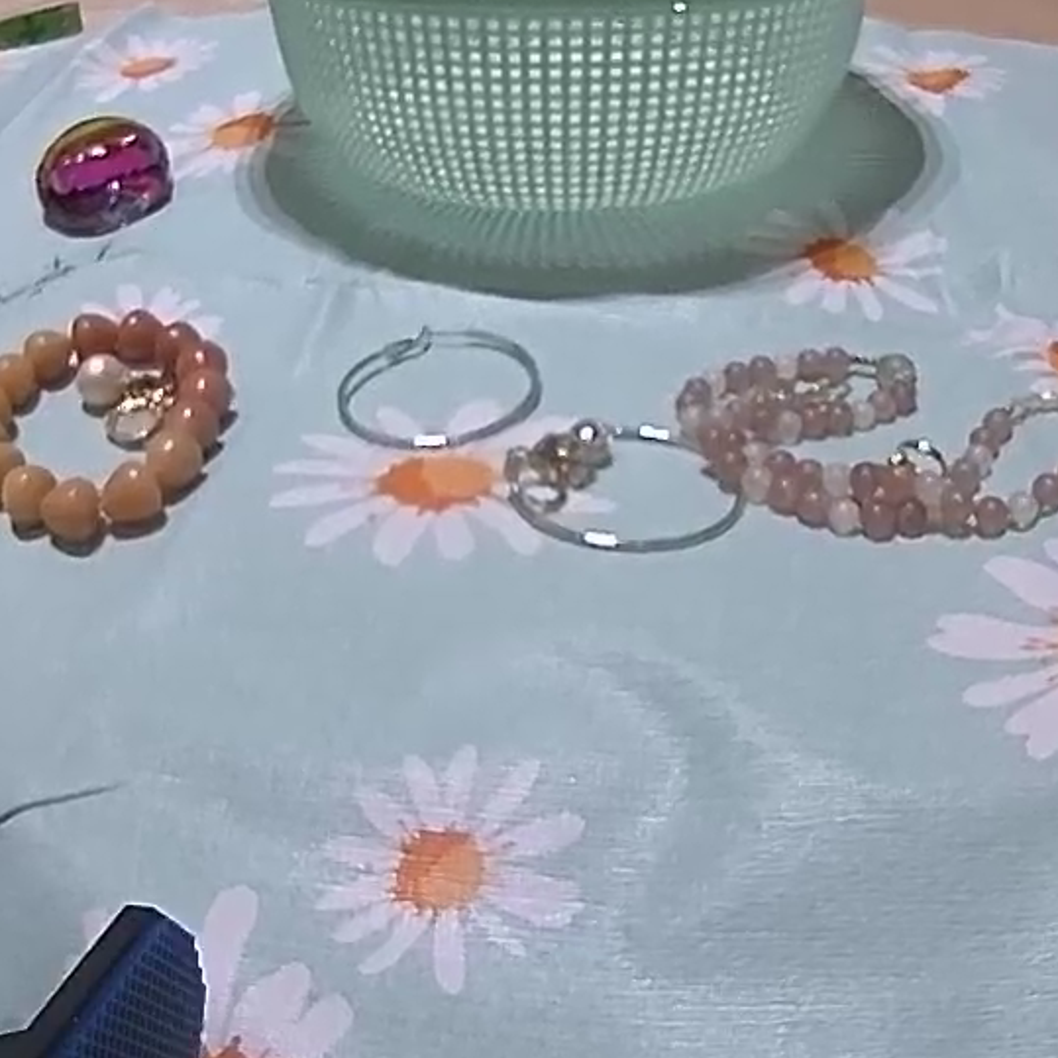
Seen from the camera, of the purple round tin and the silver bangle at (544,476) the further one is the purple round tin.
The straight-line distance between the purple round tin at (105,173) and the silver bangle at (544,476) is 198 mm.
